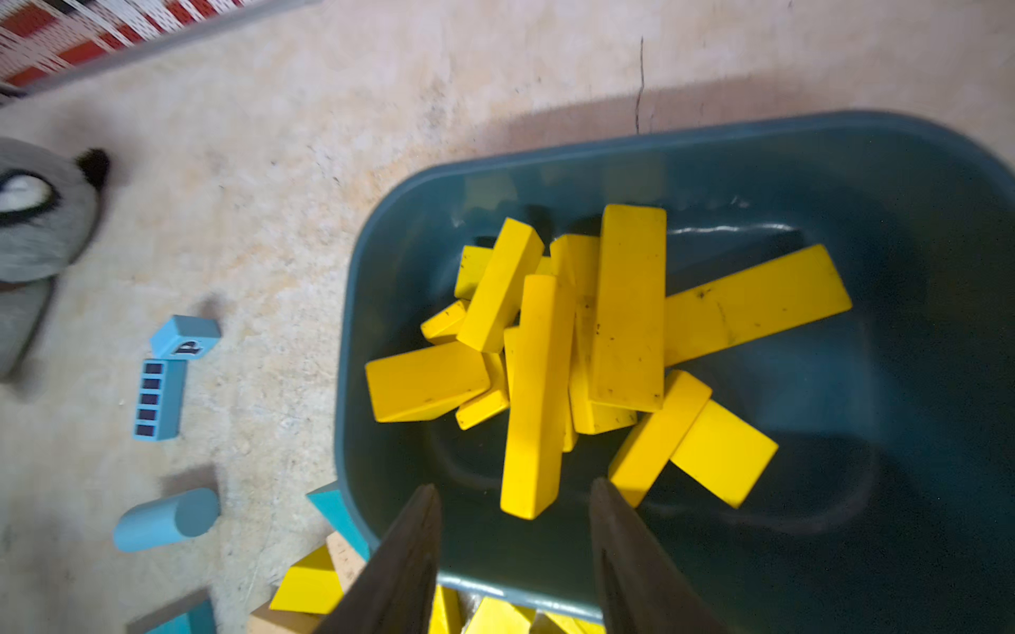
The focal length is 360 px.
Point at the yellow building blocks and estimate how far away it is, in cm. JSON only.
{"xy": [628, 307], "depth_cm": 16.2}
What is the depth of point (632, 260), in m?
0.167
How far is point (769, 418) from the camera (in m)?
0.169
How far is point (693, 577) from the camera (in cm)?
13.5
